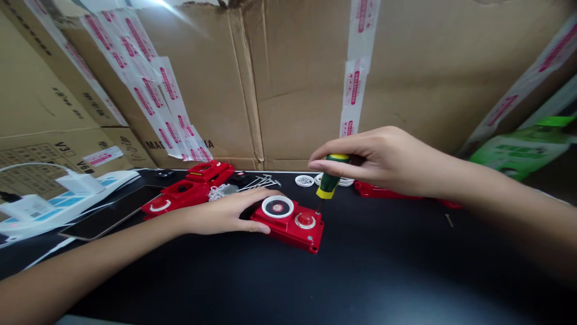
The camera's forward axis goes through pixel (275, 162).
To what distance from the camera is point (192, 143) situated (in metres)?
0.444

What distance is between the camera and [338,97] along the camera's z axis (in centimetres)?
33.1

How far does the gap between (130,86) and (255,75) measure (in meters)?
0.312

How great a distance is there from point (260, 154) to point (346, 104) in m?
0.288

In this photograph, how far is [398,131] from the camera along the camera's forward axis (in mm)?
134

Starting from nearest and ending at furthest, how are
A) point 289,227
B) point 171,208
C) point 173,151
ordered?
point 289,227, point 171,208, point 173,151

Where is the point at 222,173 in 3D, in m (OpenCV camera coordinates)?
(-0.161, 0.044, 0.430)

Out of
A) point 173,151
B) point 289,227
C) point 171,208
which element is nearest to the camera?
point 289,227

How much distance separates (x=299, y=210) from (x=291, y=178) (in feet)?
0.554

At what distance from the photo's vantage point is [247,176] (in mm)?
403

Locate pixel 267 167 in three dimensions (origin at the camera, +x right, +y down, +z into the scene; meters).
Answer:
(-0.026, 0.022, 0.481)

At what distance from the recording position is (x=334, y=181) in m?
0.181

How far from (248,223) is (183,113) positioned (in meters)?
0.401

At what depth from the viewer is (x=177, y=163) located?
0.493 metres

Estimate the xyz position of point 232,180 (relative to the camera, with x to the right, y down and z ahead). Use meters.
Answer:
(-0.117, 0.067, 0.391)

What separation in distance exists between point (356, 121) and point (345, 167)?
29.6 centimetres

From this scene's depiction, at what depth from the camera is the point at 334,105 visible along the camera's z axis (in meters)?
0.344

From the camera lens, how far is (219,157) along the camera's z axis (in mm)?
465

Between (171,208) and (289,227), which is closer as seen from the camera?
(289,227)

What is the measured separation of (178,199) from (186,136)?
0.856 feet

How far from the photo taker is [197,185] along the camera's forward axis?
322 mm
